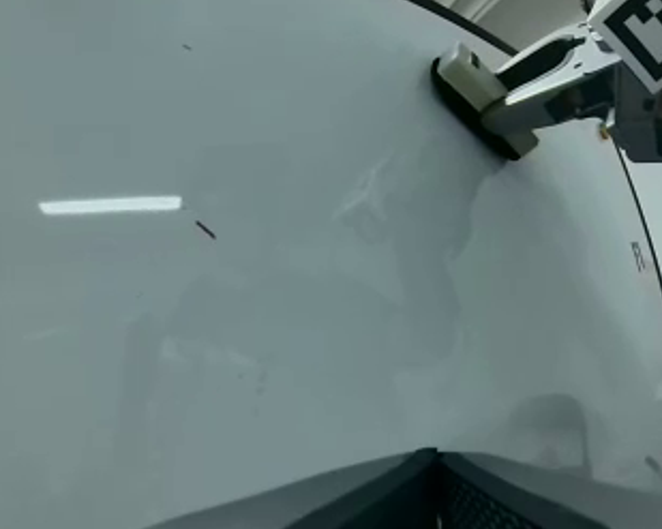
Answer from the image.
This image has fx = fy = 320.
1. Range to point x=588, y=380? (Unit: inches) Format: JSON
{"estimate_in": 9.6}
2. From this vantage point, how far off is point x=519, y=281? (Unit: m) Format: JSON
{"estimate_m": 0.236}
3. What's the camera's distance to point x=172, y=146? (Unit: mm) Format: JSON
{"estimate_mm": 158}
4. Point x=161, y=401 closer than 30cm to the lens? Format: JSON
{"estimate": true}
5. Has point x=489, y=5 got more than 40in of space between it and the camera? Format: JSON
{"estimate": true}
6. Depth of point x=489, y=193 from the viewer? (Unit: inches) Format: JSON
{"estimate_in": 9.9}
